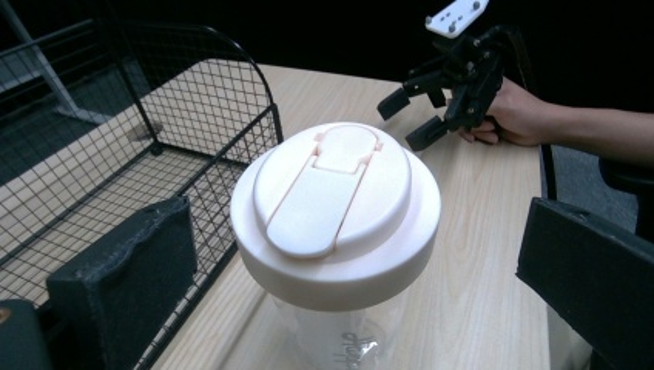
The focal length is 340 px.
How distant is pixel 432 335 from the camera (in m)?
0.256

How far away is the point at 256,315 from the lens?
0.276m

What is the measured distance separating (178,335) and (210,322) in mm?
26

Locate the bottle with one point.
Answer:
[338, 339]

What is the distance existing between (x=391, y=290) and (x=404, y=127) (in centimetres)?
36.9

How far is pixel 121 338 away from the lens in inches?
2.33

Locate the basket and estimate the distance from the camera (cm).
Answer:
(147, 153), 44.8 cm

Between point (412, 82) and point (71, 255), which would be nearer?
point (71, 255)

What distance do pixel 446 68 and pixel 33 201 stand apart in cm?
50.2

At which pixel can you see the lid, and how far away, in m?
[335,216], 0.113 m

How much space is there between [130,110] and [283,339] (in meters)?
0.466

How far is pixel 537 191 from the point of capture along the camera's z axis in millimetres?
356

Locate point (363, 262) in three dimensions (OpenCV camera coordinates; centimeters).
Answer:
(1.2, 2.6, 11.0)

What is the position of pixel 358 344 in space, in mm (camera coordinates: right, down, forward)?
(15, 78, 163)

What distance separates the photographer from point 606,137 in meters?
0.367

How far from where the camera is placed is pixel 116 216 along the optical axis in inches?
14.37

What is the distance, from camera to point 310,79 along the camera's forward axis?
579 mm

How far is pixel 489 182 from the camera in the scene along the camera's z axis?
0.371 meters

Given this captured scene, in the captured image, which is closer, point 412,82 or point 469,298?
point 469,298

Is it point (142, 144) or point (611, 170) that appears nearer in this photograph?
point (611, 170)
